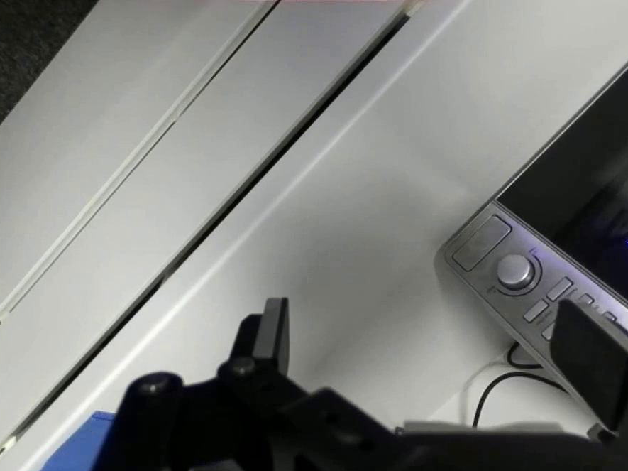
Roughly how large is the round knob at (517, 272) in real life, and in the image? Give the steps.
Real size ≈ 3.2 cm
Edge pixels: (497, 272), (534, 272)
Size in the image = 534 - 497 = 37 px
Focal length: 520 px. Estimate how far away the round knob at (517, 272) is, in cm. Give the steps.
Distance from the camera = focal length * real size / size in the image = 520 * 3.2 / 37 = 45.0 cm
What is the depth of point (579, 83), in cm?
48.9
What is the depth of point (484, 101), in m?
0.441
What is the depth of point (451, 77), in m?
0.410
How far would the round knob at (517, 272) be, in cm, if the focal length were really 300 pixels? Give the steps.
Distance from the camera = focal length * real size / size in the image = 300 * 3.2 / 37 = 25.9 cm
